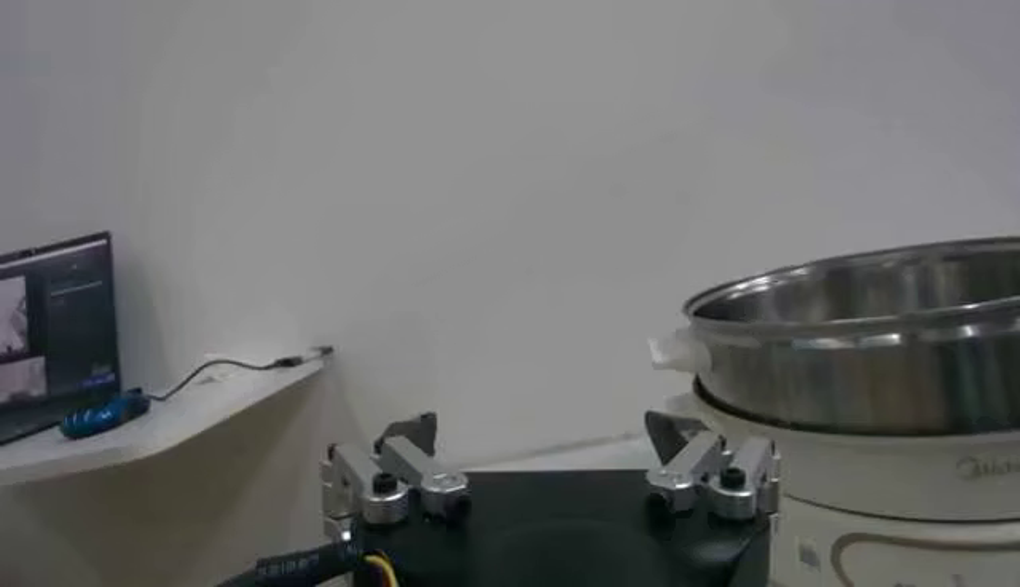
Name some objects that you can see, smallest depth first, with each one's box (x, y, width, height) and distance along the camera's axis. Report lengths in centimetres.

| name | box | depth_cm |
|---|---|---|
| stainless steel pot | [652, 238, 368, 197] | 29.2 |
| white electric cooker | [650, 238, 370, 349] | 30.4 |
| laptop | [0, 233, 121, 210] | 78.7 |

